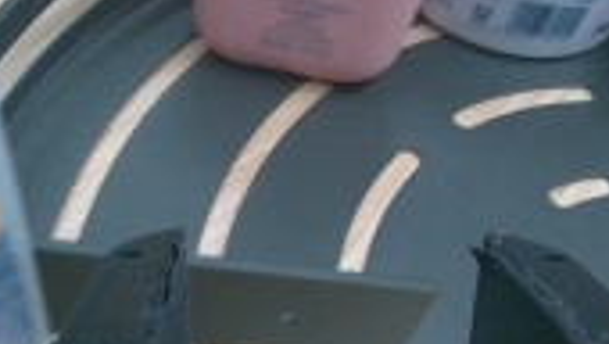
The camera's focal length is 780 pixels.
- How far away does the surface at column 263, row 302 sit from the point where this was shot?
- 18.2 cm
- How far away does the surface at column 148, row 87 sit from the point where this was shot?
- 25.4 cm
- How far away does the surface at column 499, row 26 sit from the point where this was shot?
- 27.8 cm
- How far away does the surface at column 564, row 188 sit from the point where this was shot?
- 25.6 cm
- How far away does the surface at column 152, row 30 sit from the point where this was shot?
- 26.9 cm
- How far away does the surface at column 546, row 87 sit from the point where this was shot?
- 28.3 cm
